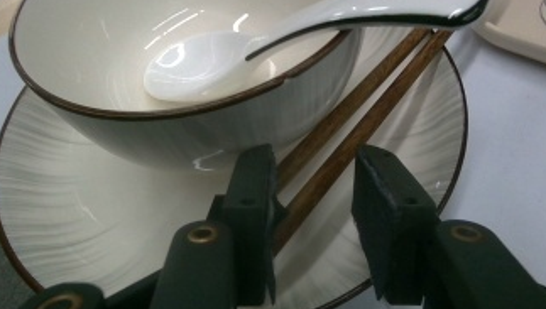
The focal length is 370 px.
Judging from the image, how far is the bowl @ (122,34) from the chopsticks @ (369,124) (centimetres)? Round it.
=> Best guess: 11 cm.
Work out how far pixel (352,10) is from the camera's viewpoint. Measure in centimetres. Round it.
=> Looks like 9 cm.
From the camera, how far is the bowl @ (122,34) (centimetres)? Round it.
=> 15 cm from the camera.
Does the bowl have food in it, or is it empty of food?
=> Empty of food.
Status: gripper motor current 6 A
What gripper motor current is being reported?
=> The gripper motor current is reported as 6 A.
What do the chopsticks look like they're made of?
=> Wood.
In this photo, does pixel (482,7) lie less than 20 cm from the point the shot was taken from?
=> yes
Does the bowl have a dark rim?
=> Yes, a brown one.
